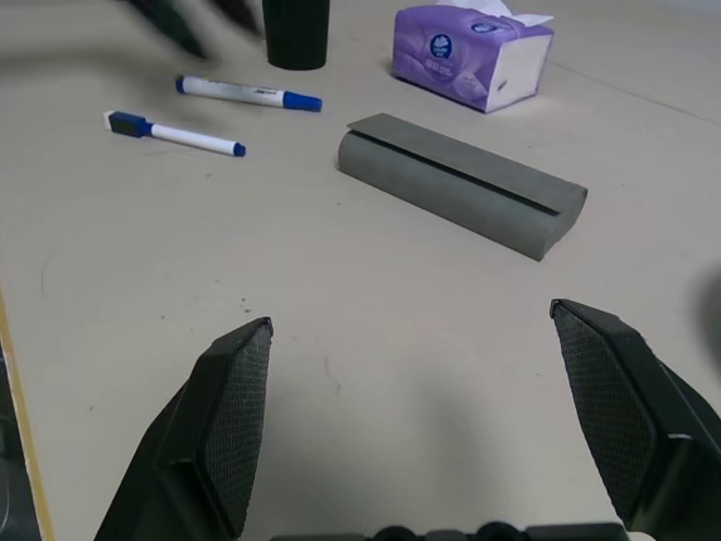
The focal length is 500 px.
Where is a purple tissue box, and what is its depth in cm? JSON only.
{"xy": [474, 57], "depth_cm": 43.7}
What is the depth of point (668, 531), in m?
0.084
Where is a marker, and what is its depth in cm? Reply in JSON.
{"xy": [121, 122], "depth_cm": 36.6}
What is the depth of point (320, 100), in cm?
42.7
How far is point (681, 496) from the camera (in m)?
0.080
